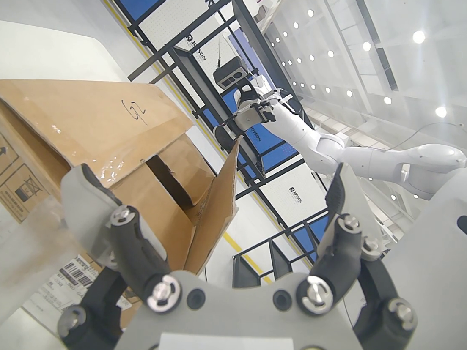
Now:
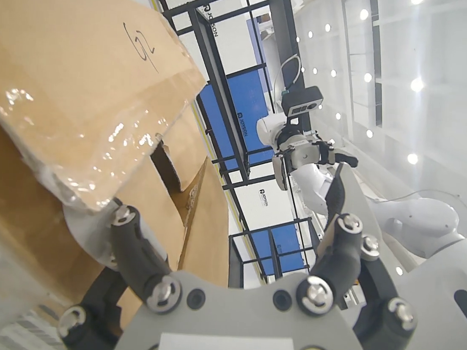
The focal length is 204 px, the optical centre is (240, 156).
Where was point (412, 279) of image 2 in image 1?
[418, 222]
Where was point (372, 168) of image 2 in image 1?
[401, 134]
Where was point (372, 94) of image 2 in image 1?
[376, 61]
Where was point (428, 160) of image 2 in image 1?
[458, 108]
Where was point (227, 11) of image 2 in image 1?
[208, 33]
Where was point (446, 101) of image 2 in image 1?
[455, 43]
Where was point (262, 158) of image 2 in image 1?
[281, 158]
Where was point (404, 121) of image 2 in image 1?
[419, 76]
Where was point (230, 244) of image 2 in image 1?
[271, 246]
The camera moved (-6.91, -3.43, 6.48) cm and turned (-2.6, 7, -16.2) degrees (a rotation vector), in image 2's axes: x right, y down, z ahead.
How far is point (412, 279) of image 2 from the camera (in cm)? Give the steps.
In image 1: (418, 222)
Lens distortion: too large to triangulate
Depth by eye ~ 35.5 cm
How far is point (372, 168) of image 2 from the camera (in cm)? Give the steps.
In image 1: (401, 134)
Lens distortion: too large to triangulate
Depth by eye ~ 536.8 cm
